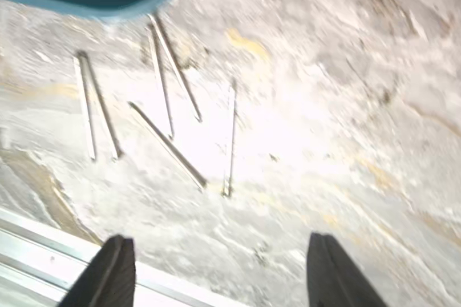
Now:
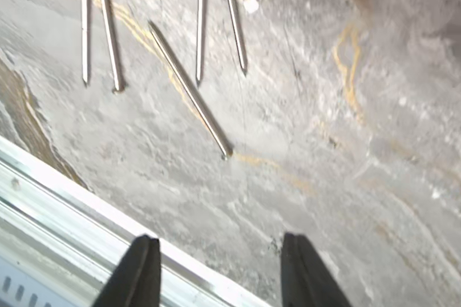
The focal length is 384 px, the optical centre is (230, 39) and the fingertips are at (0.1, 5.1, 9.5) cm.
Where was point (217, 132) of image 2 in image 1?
[192, 172]
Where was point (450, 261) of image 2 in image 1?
[385, 231]
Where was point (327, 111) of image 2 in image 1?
[262, 135]
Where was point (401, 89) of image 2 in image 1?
[304, 106]
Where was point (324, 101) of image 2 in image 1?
[258, 128]
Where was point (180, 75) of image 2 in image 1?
[157, 135]
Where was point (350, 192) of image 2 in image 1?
[297, 194]
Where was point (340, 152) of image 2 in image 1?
[280, 164]
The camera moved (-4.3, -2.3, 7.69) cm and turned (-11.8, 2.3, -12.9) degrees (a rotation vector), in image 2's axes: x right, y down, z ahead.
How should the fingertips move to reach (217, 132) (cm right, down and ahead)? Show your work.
Match in image 1: (192, 172)
Lens distortion: small
Without the rotation = (192, 172) rotated by (11.8, -2.3, 12.9) degrees = (159, 77)
Disparity in x = 159 − 217 = -58 px
Pixels from centre = 159 − 230 = -71 px
Depth = (focal length × move right − pixels from centre × move ahead) / disparity = (384 × (-4.3) − (-71) × 7.69) / (-58) = (-1651.2 − (-545.99)) / (-58) = -1105.21 / (-58) = 19.1 cm
Right of the camera ≈ -0.6 cm
Down from the camera ≈ 4.3 cm
Offset = (right, down, depth) − fingertips = (-0.6, 4.3, 19.1) − (0.1, 5.1, 9.5) = (-0.7, -0.8, 9.6) cm
Between the fingers? no
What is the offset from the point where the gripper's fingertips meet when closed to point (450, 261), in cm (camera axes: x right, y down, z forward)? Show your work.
Match in image 1: (385, 231)
Lens distortion: small
Without the rotation = (385, 231) rotated by (11.8, -2.3, 12.9) degrees = (322, 164)
Disparity in x = 322 − 450 = -128 px
Pixels from centre = 322 − 230 = 92 px
Depth = (focal length × move right − pixels from centre × move ahead) / disparity = (384 × (-4.3) − 92 × 7.69) / (-128) = (-1651.2 − 707.48) / (-128) = -2358.68 / (-128) = 18.4 cm
Right of the camera ≈ 10.6 cm
Down from the camera ≈ 10.0 cm
Offset = (right, down, depth) − fingertips = (10.6, 10.0, 18.4) − (0.1, 5.1, 9.5) = (10.5, 4.9, 8.9) cm
Between the fingers? no
